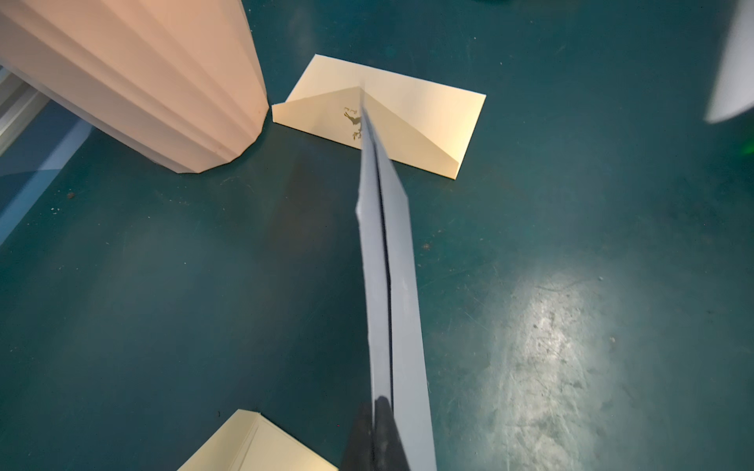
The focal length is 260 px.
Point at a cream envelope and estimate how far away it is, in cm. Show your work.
Pixel: (422, 115)
Endpoints: (297, 82), (470, 137)
Size in pixels = sqrt((470 - 297)^2 + (137 - 82)^2) = 182 px
Real size: about 20.9 cm
Distance = focal length * real size / size in pixels = 260 * 20.9 / 182 = 29.9 cm
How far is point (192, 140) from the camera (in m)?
0.230
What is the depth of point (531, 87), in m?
0.295
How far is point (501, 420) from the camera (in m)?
0.195
